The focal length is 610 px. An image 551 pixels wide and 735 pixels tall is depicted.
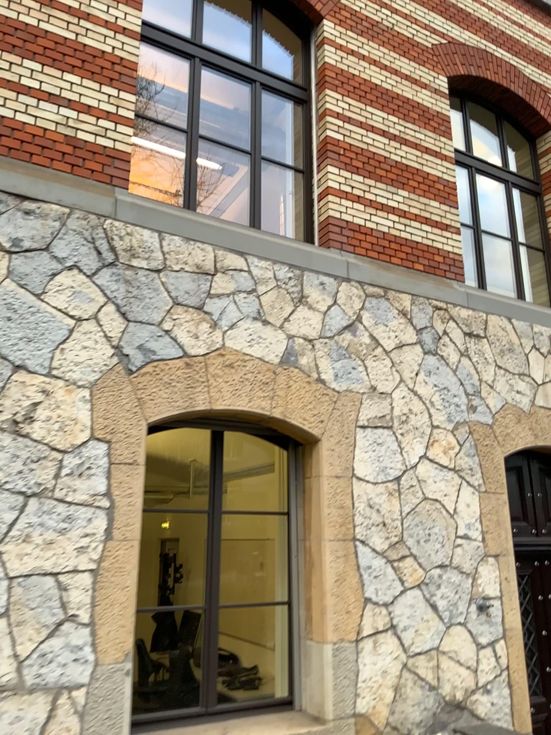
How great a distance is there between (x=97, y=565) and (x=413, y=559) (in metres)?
2.35

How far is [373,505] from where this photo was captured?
4.52 meters

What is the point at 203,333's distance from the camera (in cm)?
422

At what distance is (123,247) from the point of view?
4.01 meters

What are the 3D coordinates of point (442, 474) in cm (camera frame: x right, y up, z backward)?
(136, -92, -492)

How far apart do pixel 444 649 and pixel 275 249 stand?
3.25 m

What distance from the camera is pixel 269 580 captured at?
4.89m

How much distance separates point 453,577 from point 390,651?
0.82m

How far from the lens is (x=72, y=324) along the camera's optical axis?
3.73 m

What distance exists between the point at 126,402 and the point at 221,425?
745 millimetres

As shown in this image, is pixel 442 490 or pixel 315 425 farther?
pixel 442 490

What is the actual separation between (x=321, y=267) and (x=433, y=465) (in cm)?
183

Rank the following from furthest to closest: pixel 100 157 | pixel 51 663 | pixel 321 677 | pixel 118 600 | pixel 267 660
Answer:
pixel 267 660 → pixel 100 157 → pixel 321 677 → pixel 118 600 → pixel 51 663

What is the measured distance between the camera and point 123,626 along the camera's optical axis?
3.44 m

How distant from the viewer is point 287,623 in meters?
4.62

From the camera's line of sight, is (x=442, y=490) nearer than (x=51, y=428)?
No

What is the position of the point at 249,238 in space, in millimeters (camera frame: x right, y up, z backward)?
(-188, 923, -4629)

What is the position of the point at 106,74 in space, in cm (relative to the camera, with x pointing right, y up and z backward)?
(-122, 207, -443)

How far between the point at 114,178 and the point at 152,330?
3.79ft

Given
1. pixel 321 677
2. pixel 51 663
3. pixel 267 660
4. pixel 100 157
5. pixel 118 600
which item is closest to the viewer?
pixel 51 663

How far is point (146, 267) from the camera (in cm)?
407

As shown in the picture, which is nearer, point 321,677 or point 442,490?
point 321,677

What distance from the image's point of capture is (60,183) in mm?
3984
